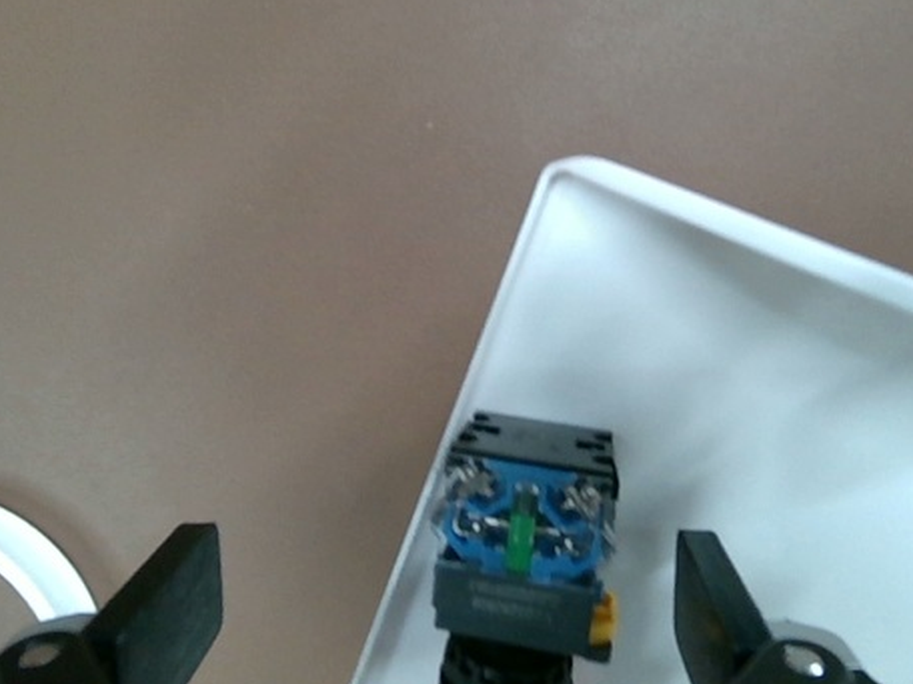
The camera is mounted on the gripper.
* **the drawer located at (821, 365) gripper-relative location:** 8.1 centimeters to the right; 3.7 centimeters up; 1.0 centimeters forward
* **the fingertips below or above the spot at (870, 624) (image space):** above
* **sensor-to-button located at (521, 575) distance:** 15.2 centimeters
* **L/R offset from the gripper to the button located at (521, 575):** 1.4 centimeters to the right
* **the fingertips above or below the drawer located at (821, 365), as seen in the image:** below
